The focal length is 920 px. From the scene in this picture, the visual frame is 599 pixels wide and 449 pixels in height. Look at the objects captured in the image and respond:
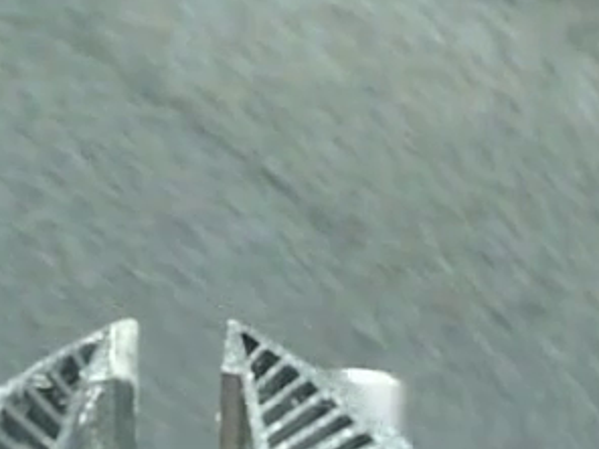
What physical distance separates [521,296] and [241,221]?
0.050 meters

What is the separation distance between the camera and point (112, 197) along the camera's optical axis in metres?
0.161

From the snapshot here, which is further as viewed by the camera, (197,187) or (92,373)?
(197,187)

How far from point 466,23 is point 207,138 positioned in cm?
5.4

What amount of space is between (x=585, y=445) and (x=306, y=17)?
0.293 feet

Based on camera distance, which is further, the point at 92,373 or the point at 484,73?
the point at 484,73

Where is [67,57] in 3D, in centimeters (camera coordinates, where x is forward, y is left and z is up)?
(16.7, 4.3, 3.1)

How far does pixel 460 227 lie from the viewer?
0.166m

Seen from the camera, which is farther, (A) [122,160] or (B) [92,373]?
(A) [122,160]

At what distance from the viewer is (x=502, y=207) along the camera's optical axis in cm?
16.8

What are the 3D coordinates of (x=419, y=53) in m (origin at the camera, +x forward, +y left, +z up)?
(0.174, -0.022, 0.032)

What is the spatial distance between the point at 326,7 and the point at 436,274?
54 mm

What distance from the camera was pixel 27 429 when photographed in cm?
10.0

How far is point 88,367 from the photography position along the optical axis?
116 millimetres

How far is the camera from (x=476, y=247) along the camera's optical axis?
0.543ft

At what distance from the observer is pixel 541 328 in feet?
0.535

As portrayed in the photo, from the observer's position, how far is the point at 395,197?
0.167 metres

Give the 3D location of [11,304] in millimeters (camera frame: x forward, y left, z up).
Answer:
(155, 50, -14)

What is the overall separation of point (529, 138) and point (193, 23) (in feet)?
0.214

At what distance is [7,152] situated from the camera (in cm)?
16.1

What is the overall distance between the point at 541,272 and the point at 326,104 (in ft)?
0.156
